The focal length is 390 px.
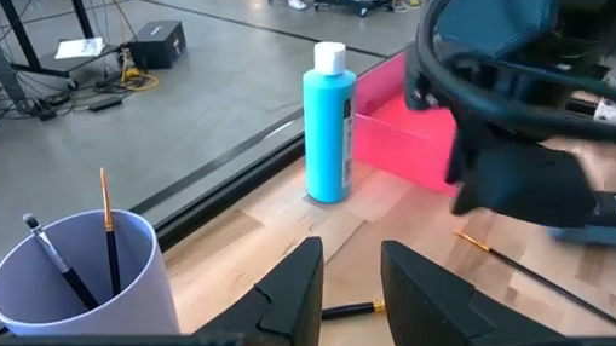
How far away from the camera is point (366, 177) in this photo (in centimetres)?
46.5

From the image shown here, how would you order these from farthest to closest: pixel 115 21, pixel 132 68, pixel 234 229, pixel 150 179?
pixel 115 21, pixel 132 68, pixel 150 179, pixel 234 229

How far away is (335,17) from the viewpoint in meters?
3.88

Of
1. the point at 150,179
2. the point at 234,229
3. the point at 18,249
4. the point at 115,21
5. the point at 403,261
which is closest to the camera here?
the point at 403,261

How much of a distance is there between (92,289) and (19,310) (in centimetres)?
4.8

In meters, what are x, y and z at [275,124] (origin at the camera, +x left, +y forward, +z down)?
(0.187, 2.287, -0.282)

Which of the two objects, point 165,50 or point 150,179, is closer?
point 150,179

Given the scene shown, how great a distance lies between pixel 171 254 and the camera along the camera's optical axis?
1.221 ft

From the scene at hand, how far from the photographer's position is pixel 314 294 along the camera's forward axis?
7.9 centimetres

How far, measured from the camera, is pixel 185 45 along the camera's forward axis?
337.5 centimetres

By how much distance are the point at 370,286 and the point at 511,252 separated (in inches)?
5.58

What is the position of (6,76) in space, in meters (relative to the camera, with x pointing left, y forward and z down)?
(1.788, 2.365, -0.570)

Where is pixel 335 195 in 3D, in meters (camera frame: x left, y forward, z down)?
(-0.030, 0.421, 0.024)

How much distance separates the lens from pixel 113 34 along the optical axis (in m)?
3.35

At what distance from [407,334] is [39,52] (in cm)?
371.2

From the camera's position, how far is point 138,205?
1751 mm

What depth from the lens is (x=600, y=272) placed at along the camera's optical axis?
33.9cm

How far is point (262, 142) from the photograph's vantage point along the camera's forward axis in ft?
7.00

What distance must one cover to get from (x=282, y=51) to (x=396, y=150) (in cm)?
295.0

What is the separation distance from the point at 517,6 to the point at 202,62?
3145 millimetres

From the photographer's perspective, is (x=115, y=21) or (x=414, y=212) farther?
(x=115, y=21)

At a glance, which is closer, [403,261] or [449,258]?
[403,261]

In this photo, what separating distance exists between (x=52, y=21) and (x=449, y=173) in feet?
14.33
